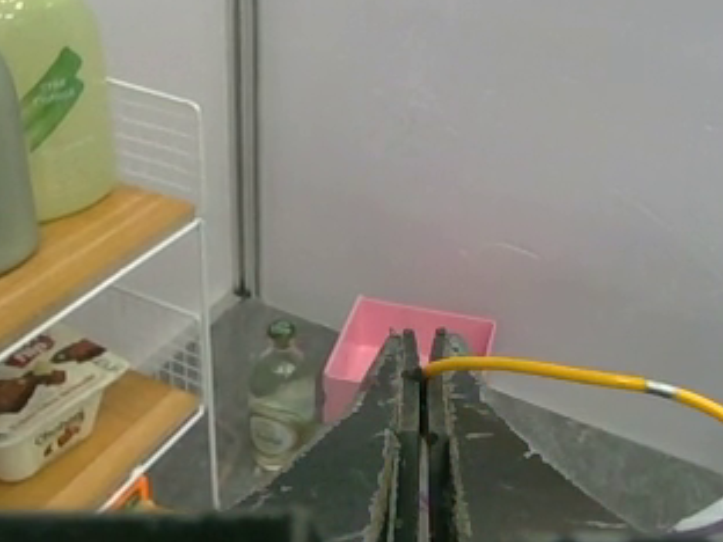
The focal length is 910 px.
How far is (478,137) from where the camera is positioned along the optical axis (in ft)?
3.229

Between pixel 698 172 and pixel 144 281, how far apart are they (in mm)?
620

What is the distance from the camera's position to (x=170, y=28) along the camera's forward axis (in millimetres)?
967

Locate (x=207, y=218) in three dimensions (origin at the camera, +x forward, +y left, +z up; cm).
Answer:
(113.8, 18.8, 6.5)

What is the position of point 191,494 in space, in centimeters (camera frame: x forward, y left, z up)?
(92.3, 16.7, -22.0)

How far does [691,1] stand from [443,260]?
1.368ft

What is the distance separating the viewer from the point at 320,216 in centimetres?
114.3

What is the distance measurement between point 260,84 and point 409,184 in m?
0.217

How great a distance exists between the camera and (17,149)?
48.9cm

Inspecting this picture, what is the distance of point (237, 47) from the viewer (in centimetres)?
106.2

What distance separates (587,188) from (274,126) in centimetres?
39.1

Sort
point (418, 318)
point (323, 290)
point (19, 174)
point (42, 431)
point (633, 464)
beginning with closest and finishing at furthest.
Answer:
1. point (19, 174)
2. point (42, 431)
3. point (633, 464)
4. point (418, 318)
5. point (323, 290)

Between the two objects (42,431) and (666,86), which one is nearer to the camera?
(42,431)

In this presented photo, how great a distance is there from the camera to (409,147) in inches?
40.68

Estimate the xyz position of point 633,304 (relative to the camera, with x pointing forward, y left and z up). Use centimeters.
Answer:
(98.7, -30.2, -3.7)

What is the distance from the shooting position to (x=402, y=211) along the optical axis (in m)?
1.081

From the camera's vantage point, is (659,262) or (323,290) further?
(323,290)

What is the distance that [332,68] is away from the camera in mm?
1034

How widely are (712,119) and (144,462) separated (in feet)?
1.968

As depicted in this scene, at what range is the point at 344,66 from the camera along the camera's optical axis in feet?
3.360

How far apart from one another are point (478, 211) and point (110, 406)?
510 millimetres

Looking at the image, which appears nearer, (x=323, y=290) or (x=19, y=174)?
(x=19, y=174)

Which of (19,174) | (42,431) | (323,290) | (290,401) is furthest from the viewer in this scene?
(323,290)
